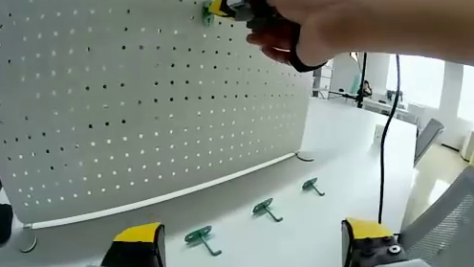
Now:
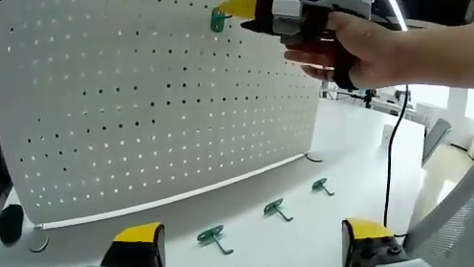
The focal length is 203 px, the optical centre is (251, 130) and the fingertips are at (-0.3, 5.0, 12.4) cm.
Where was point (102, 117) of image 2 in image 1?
[89, 115]
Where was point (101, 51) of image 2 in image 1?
[89, 47]
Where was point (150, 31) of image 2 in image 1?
[138, 27]
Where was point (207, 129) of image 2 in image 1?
[195, 128]
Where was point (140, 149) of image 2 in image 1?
[126, 148]
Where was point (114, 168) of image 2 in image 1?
[100, 167]
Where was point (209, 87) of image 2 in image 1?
[197, 85]
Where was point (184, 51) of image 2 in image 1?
[173, 47]
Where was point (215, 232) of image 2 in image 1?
[203, 233]
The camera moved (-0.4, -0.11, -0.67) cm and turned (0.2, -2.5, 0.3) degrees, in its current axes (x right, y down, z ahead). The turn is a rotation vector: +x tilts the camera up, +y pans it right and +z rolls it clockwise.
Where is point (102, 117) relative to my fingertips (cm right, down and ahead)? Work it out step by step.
Match in image 1: (89, 115)
Lens distortion: too large to triangulate
Depth by eye ~ 22.3 cm
Right of the camera ~ -20.5 cm
Down from the camera ~ -1.8 cm
From the fingertips = (right, down, depth) - fingertips = (-20.5, -1.8, 22.3) - (-0.3, 5.0, 12.4) = (-20.2, -6.8, 9.9) cm
Between the fingers? no
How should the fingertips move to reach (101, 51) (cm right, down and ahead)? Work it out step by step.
Match in image 1: (89, 47)
Lens distortion: too large to triangulate
Depth by eye ~ 19.6 cm
Right of the camera ~ -19.6 cm
Down from the camera ~ -10.3 cm
From the fingertips = (right, down, depth) - fingertips = (-19.6, -10.3, 19.6) - (-0.3, 5.0, 12.4) = (-19.3, -15.3, 7.2) cm
Between the fingers? no
